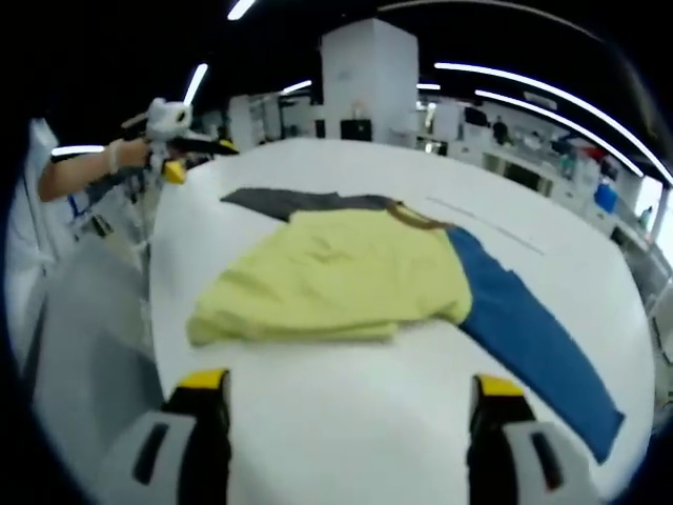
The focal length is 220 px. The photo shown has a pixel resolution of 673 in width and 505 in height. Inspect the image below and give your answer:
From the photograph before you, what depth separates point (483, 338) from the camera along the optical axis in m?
0.19

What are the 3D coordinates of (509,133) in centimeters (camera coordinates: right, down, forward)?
(403.0, -345.6, 350.7)

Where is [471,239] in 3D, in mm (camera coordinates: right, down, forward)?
(208, -56, 322)

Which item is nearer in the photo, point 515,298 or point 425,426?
point 425,426

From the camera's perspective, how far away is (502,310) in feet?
0.71

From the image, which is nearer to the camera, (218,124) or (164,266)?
(164,266)

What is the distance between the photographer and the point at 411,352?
191mm

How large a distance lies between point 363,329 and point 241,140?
20.364ft

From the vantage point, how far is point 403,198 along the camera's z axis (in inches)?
18.50

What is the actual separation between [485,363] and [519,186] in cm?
92.2

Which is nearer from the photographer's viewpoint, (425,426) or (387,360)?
(425,426)

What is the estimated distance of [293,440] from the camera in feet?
0.43

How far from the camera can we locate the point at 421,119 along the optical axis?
2.04m

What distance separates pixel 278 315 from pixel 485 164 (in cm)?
255.1

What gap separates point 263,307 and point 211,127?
20.325ft

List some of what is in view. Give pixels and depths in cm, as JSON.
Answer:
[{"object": "brown collar", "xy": [415, 216], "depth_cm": 38.3}]

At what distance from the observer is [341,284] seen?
25.2 centimetres

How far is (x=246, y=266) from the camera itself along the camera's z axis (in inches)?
10.24
